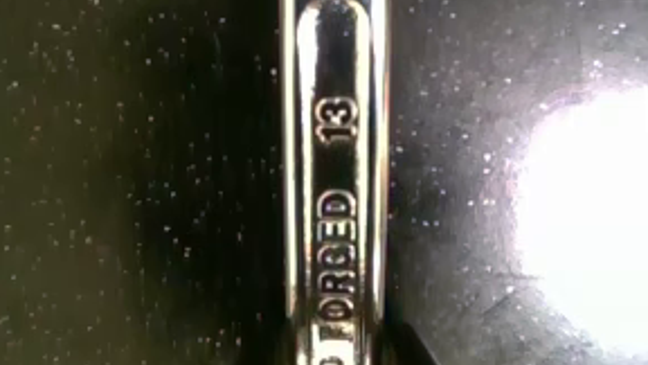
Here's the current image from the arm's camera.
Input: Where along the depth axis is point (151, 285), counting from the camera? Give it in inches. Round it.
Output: Somewhere near 4 inches.
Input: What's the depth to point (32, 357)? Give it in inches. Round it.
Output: That's 4 inches.
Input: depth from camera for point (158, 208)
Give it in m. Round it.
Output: Approximately 0.10 metres.
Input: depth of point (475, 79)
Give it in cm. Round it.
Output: Estimated at 9 centimetres.
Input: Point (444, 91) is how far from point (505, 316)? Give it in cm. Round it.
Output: Just about 3 centimetres.
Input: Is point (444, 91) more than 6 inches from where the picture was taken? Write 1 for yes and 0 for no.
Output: 0
